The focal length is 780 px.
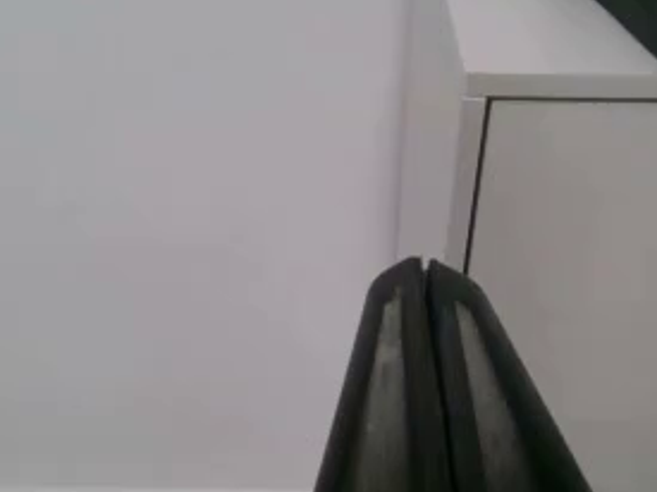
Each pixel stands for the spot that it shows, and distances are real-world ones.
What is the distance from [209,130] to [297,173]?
73 millimetres

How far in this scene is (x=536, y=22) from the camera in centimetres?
30.0

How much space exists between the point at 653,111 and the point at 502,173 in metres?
0.057

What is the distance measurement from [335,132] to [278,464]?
41.0 centimetres

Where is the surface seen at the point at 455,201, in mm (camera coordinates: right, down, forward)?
(48, -16, 301)

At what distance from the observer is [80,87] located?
577 mm

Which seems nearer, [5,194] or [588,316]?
[588,316]

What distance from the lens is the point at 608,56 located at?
280mm

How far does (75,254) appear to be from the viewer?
0.664 metres

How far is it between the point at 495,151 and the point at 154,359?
52.1 centimetres

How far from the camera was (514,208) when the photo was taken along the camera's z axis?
0.304 m

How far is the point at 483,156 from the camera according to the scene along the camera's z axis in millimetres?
290

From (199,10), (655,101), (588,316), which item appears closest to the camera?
(655,101)

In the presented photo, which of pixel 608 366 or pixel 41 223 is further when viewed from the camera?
pixel 41 223

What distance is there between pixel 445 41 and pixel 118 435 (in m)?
0.618

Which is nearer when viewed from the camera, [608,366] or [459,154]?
[459,154]

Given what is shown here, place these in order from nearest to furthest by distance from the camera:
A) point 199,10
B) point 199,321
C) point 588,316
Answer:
point 588,316
point 199,10
point 199,321

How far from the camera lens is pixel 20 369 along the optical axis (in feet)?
2.449

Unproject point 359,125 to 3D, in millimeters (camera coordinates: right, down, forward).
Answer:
(23, -87, 585)

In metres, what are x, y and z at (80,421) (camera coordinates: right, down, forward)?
(-0.253, 0.180, 0.794)

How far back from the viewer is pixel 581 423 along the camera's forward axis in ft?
1.279

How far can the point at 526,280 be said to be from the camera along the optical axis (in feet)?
1.075

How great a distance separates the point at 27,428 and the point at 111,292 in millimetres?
221
